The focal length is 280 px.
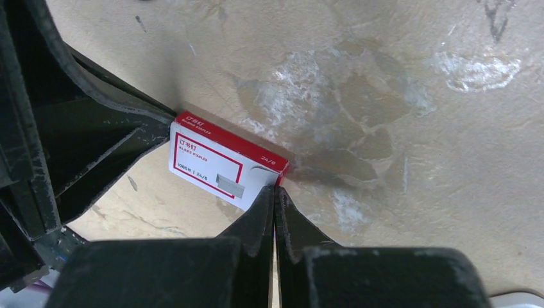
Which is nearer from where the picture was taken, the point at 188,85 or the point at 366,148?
the point at 366,148

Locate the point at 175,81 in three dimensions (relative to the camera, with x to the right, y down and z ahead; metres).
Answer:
(-0.057, -0.043, 0.156)

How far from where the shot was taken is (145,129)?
13.9 cm

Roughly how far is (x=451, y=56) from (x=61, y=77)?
13.2cm

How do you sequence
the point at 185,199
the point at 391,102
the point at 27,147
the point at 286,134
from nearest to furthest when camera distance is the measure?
the point at 27,147, the point at 391,102, the point at 286,134, the point at 185,199

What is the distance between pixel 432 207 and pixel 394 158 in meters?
0.032

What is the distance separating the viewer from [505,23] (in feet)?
0.308

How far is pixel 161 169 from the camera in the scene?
19.8 cm

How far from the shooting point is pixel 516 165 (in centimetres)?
11.4

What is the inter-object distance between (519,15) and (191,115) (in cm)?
15.0

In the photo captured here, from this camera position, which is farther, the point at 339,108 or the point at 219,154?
the point at 219,154

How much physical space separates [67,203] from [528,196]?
0.649 feet

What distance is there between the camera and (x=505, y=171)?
0.116 m

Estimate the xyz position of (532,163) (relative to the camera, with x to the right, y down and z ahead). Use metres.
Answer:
(0.103, 0.002, 0.111)

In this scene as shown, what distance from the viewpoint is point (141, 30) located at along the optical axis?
0.486ft

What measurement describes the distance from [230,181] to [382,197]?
0.271 ft

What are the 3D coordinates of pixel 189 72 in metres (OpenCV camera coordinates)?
(-0.047, -0.046, 0.150)

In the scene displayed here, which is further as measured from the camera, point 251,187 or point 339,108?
point 251,187

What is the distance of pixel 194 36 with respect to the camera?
138 millimetres

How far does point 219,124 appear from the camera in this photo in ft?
0.523

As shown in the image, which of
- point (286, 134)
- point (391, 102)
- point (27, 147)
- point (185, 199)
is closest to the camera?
point (27, 147)

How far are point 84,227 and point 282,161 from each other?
259 mm

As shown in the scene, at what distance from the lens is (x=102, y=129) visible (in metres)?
0.116
